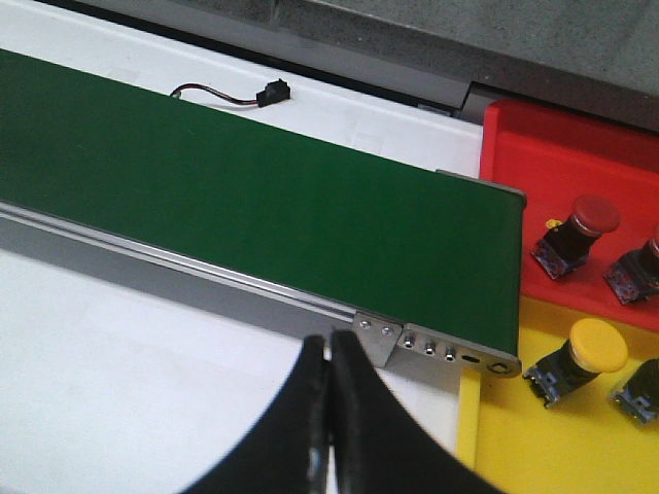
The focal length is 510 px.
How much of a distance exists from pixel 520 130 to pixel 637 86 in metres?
0.114

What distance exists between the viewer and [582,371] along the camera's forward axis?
34.6 cm

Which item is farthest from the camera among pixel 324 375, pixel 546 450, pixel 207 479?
pixel 546 450

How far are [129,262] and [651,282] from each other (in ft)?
1.419

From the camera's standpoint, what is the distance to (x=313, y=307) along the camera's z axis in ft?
1.147

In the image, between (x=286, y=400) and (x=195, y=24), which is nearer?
(x=286, y=400)

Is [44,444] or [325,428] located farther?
[44,444]

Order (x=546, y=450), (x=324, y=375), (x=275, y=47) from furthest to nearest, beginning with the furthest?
1. (x=275, y=47)
2. (x=546, y=450)
3. (x=324, y=375)

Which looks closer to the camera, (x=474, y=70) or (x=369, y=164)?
(x=369, y=164)

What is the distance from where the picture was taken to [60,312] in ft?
1.276

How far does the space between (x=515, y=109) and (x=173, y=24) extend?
0.404 metres

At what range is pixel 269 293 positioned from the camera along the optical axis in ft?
1.148

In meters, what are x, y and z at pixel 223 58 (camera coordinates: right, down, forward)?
(-0.120, -0.208, 0.599)

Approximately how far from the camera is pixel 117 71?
0.564m

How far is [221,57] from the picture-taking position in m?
0.600

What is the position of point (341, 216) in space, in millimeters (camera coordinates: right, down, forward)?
(12, -14, 389)

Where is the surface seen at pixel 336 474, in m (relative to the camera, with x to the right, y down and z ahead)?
(0.002, 0.044, 0.093)

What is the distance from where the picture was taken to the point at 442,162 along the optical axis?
1.755ft

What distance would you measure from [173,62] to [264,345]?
1.199 feet

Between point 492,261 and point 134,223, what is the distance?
26.2 cm

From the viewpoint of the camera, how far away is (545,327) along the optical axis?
1.387 feet

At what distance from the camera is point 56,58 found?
56.7 cm

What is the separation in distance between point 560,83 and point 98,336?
478 mm
